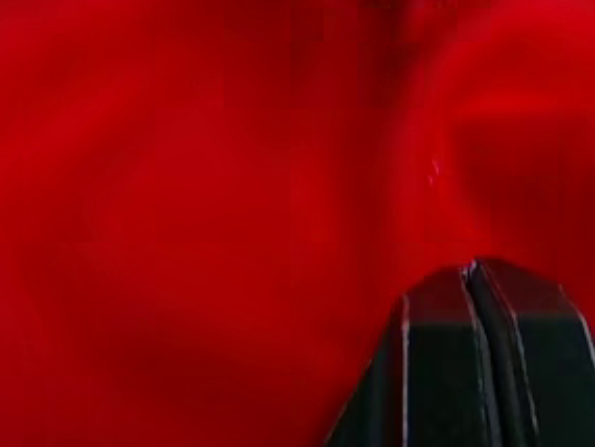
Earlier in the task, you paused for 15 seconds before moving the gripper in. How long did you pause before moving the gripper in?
15 seconds
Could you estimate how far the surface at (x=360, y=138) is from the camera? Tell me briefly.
The surface at (x=360, y=138) lies at roughly 4.7 in from the camera.
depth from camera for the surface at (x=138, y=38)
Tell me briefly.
Along the camera's viewing axis, the surface at (x=138, y=38) is 5.5 in out.
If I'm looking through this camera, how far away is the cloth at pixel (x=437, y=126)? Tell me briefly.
Along the camera's viewing axis, the cloth at pixel (x=437, y=126) is 4.6 in out.
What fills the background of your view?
A smooth, blurry red surface that looks like fabric fills the background.
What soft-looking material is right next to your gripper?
Fabric
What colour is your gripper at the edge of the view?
Mostly black
